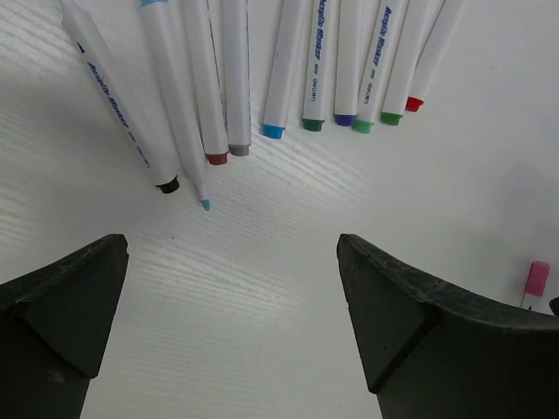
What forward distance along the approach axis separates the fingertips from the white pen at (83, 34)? 3.3 in.
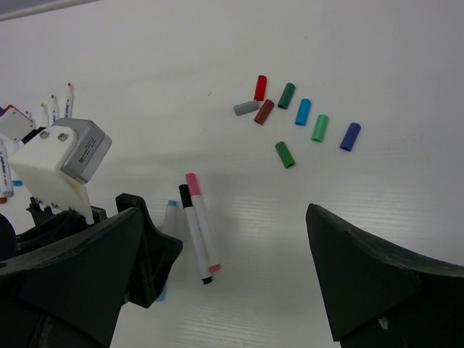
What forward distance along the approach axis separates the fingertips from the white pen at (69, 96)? 12.2 in.
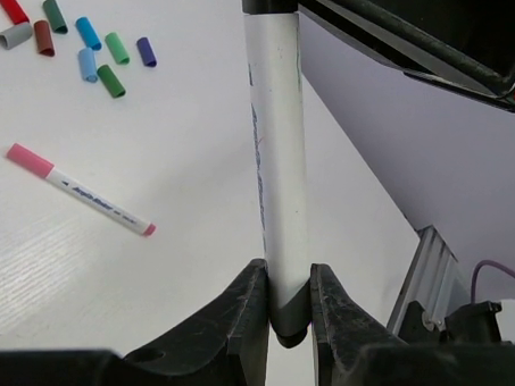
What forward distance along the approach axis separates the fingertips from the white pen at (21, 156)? 6.4 in.
